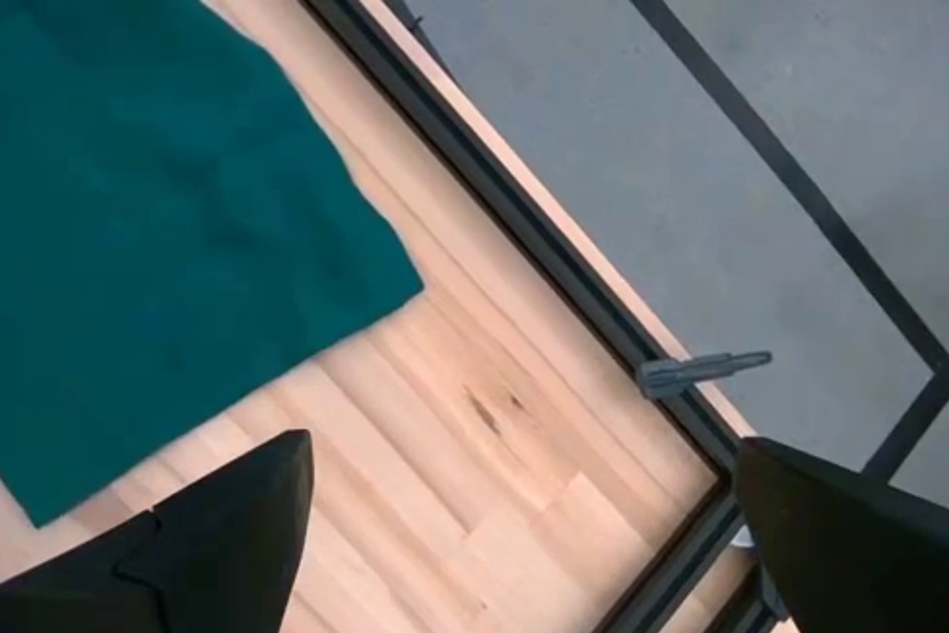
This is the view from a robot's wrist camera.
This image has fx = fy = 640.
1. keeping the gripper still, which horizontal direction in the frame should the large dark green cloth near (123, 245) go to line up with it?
Right.
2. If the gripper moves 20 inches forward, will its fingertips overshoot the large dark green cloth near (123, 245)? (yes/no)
Yes.
